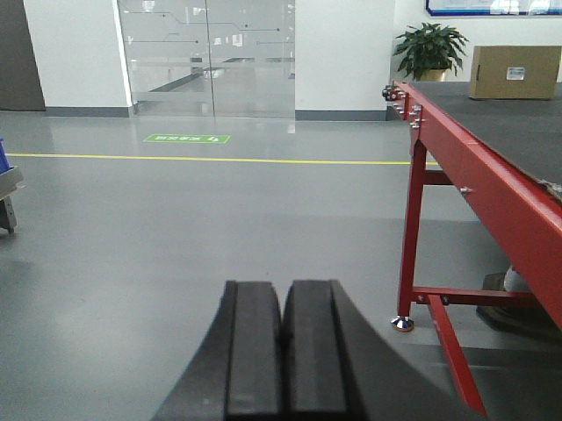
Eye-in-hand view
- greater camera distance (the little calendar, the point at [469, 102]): no little calendar in this image
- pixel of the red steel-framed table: [492, 197]
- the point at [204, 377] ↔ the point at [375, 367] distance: 33 millimetres
